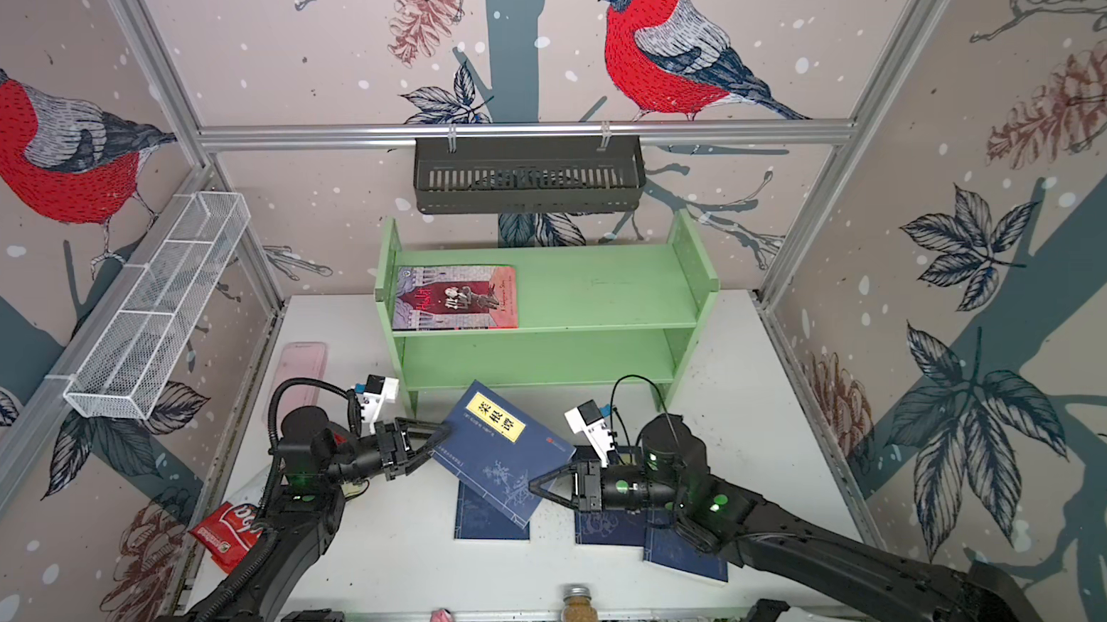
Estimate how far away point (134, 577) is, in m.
0.794
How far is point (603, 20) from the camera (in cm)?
83.8
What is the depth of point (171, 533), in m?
0.891
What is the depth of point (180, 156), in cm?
93.5
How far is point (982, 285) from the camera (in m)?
0.695
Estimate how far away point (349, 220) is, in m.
1.116
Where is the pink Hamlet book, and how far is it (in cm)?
(424, 298), 83.8 cm
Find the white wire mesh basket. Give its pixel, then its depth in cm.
(123, 377), 70.4 cm
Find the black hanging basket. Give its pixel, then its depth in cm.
(473, 179), 107.3 cm
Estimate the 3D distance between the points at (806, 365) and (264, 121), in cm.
119.2
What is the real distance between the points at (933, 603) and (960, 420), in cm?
43.4
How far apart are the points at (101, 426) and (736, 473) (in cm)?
103.9
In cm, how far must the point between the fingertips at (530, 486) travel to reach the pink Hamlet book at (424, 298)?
33.9
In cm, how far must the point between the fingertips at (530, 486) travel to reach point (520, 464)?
3.4
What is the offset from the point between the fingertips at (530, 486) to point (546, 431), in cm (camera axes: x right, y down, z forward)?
2.3, -7.3, 1.6
